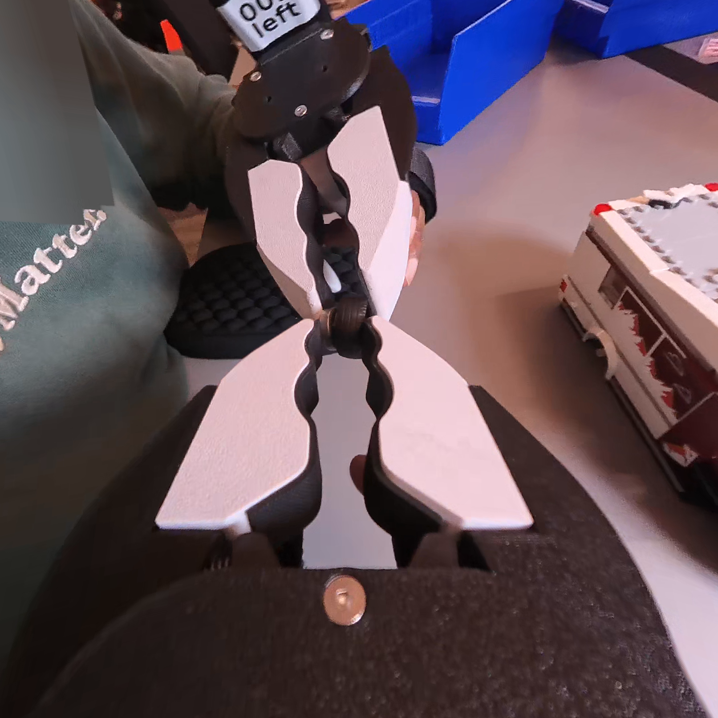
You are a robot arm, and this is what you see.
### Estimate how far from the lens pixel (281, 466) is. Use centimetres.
7.3cm

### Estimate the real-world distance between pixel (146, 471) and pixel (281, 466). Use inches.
1.1in

